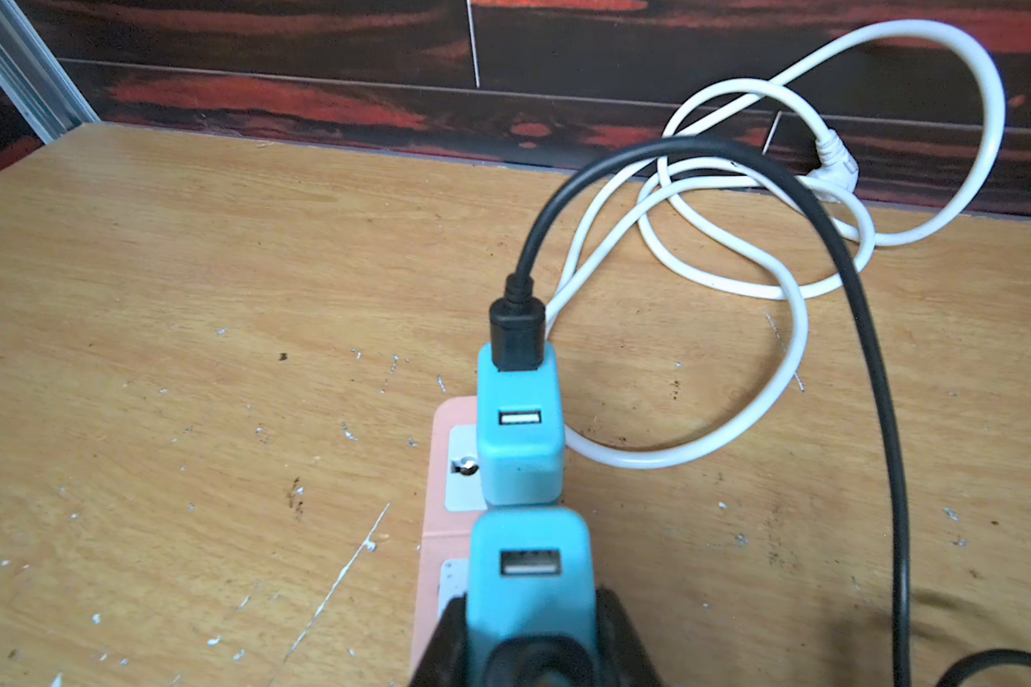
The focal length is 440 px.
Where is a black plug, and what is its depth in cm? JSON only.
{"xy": [521, 343], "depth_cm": 11.7}
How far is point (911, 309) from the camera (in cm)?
24.7
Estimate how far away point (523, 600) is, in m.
0.077
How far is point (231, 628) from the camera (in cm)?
16.6
